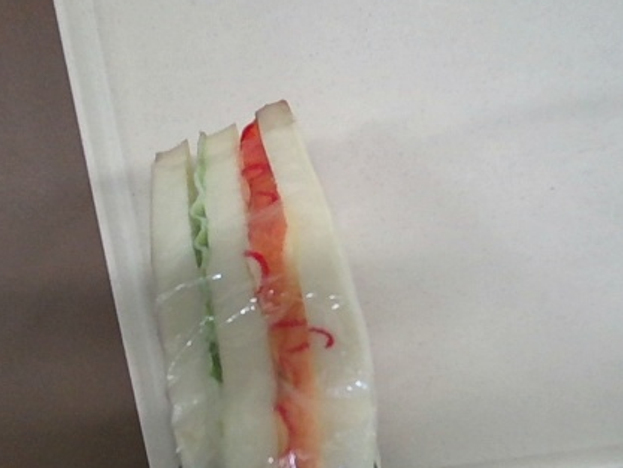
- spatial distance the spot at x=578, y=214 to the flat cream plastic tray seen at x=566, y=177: 1.6 cm.
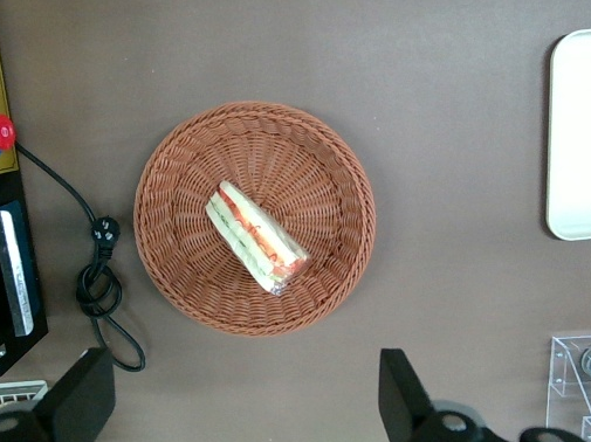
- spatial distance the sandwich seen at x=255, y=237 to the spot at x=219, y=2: 28.8 cm.
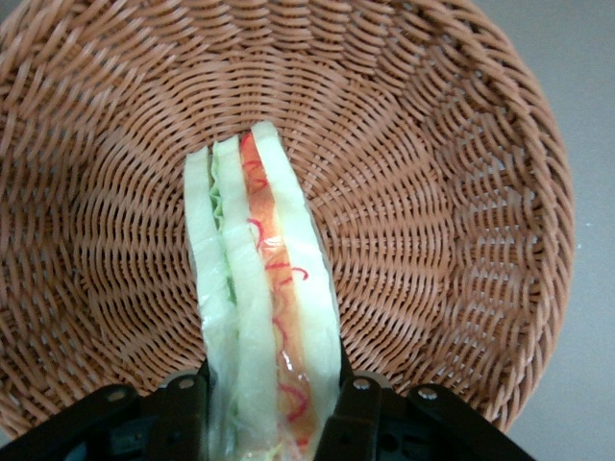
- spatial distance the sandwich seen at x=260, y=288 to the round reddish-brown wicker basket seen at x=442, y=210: 12.9 cm.
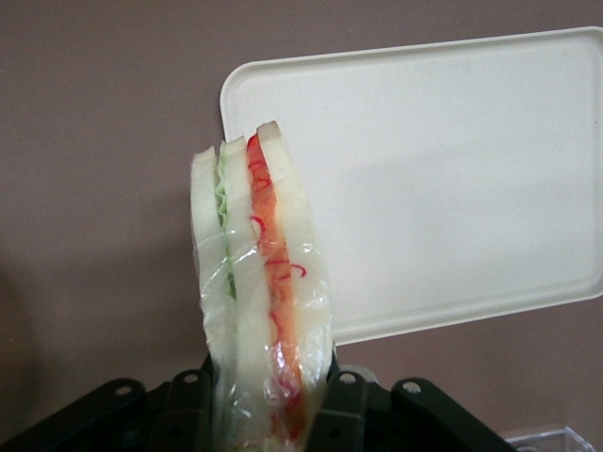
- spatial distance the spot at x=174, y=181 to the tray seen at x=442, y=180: 25.1 cm.
